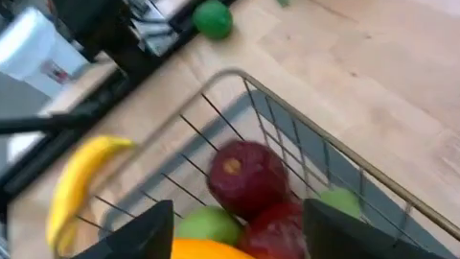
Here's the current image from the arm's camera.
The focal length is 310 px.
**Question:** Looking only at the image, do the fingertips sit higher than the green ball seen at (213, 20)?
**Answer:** No

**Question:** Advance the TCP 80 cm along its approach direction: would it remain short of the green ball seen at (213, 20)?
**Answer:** No

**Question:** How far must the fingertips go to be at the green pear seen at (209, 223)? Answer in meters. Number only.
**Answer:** 0.163

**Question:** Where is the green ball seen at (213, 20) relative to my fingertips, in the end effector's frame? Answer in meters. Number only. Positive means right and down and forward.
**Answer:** -0.002, -0.085, 0.392

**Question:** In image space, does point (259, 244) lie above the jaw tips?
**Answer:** No

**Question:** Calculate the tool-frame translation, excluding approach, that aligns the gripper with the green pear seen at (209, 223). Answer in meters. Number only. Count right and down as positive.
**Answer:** -0.009, 0.091

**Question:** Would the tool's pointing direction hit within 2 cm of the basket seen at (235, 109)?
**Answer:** No

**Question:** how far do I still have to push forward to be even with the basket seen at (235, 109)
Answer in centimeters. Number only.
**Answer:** 29.7

